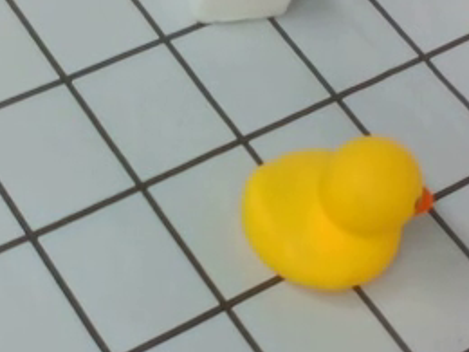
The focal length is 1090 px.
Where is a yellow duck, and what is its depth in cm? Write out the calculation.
Location: (327, 213)
Edges: (247, 236), (432, 195)
Size in the image = √((432 - 247)² + (236 - 195)²) = 189 px
Physical size ≈ 6.1 cm
Depth = focal length · physical size / size in the image = 1090 · 6.1 / 189 = 35.2 cm
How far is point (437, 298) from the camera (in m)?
0.35
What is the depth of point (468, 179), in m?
0.38
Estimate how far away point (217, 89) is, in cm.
38.1
